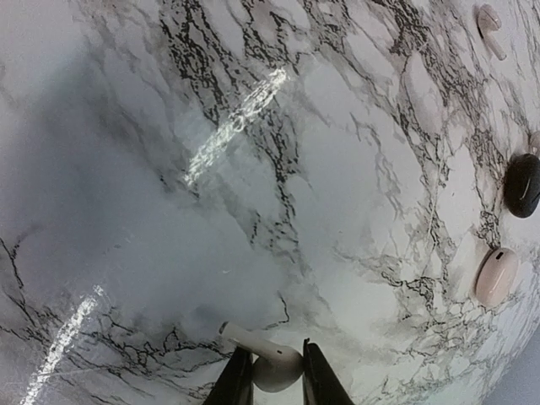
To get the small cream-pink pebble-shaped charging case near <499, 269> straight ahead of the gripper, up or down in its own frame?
Down.

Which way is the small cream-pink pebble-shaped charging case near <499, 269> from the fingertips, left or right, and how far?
Right: 6.4 inches.

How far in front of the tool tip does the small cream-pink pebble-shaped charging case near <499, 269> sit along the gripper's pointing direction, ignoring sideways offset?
2.6 inches.

